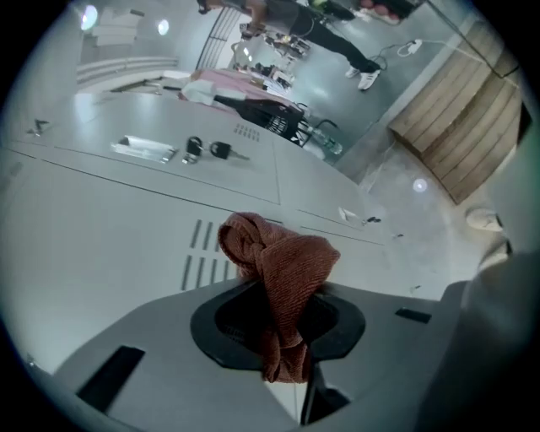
| larger camera distance the cloth seen at 280,264 or the spot at 336,200 | The spot at 336,200 |
| the cloth seen at 280,264–the spot at 260,202 distance | 3.8in |
| the spot at 260,202 observed depth | 6.6in |
| est. distance the spot at 267,205 to the spot at 331,279 | 5.4in |
